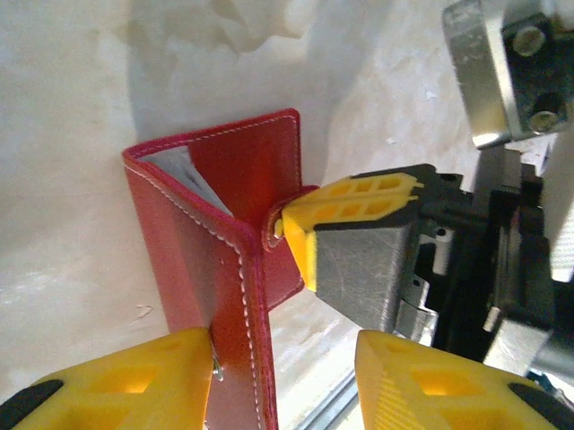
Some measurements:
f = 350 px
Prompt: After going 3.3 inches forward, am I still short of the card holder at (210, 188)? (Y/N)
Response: N

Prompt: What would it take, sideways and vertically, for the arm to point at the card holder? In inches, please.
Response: Correction is 1.1 inches left and 0.9 inches up.

